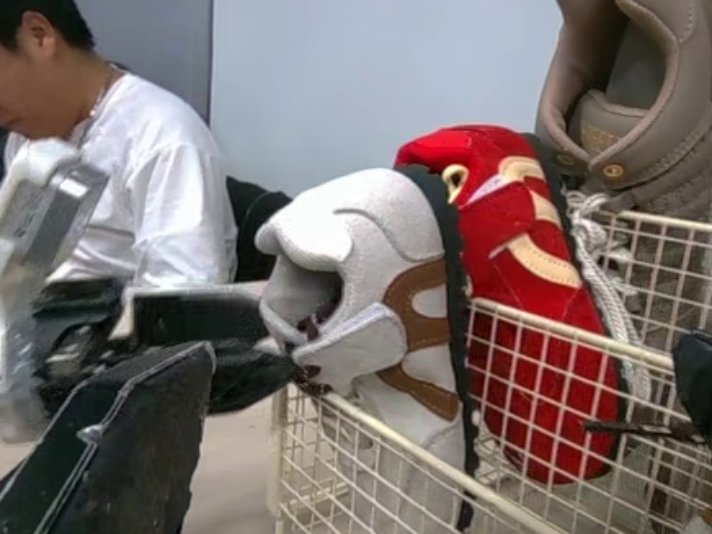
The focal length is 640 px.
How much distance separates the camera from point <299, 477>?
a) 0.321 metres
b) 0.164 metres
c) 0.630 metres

a) 0.321 metres

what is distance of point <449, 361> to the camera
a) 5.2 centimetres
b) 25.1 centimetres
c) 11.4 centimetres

b) 25.1 centimetres

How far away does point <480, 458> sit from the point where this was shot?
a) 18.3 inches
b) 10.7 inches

b) 10.7 inches

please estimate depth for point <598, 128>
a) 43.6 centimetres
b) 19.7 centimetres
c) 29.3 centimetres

c) 29.3 centimetres

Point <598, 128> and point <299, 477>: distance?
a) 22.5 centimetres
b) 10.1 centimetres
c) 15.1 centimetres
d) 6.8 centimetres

a) 22.5 centimetres

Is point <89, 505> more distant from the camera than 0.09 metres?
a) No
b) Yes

a) No

